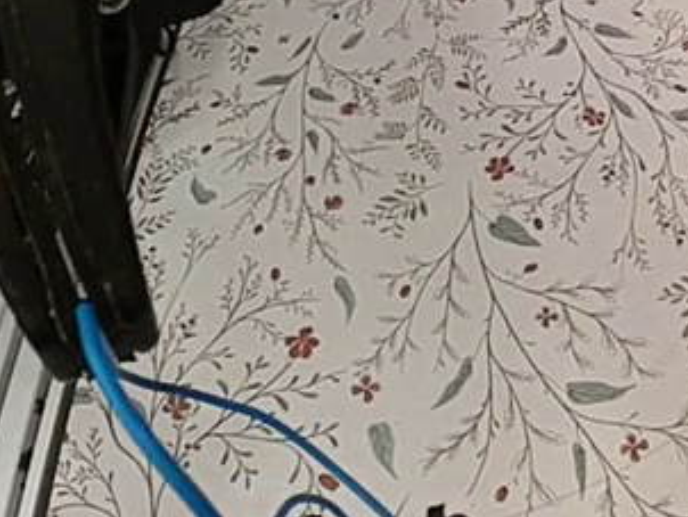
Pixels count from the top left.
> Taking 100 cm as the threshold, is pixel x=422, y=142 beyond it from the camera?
No.
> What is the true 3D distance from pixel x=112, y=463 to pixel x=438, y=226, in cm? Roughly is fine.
23 cm.
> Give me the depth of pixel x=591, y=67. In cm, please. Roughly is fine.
51 cm.
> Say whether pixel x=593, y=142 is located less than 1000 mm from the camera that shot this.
Yes.
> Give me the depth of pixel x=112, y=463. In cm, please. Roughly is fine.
40 cm.
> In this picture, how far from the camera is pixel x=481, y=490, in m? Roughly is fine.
0.36 m.
